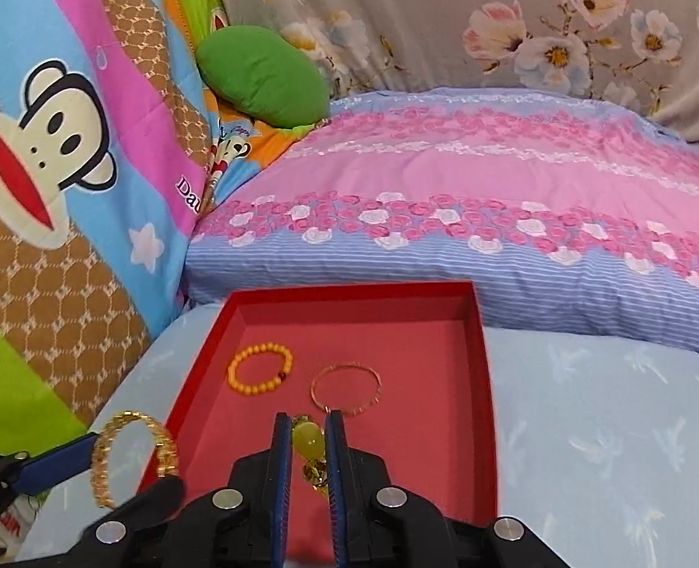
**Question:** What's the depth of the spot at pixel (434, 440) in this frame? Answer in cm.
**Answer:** 27cm from the camera.

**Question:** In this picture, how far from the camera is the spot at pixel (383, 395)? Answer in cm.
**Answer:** Maybe 31cm.

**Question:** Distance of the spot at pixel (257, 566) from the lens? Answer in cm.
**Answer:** The spot at pixel (257, 566) sits about 6cm away.

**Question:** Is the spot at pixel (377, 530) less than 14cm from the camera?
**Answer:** Yes.

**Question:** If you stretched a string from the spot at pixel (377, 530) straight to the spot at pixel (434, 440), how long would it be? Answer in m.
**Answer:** Straight line: 0.22m.

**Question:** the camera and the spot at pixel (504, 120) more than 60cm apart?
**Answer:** Yes.

